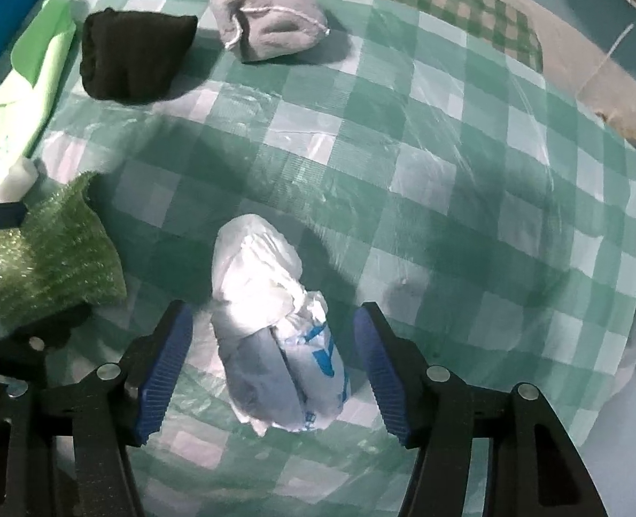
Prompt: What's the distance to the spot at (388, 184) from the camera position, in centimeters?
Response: 16.5 centimeters.

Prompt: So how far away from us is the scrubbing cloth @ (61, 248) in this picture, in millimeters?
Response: Approximately 137 millimeters.

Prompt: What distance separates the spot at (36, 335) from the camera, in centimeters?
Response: 10.7 centimeters or so.

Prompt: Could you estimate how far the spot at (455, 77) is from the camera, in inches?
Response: Its depth is about 6.7 inches.

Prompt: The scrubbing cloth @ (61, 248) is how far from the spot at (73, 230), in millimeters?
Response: About 13 millimeters apart.

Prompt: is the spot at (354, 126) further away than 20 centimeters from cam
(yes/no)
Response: No

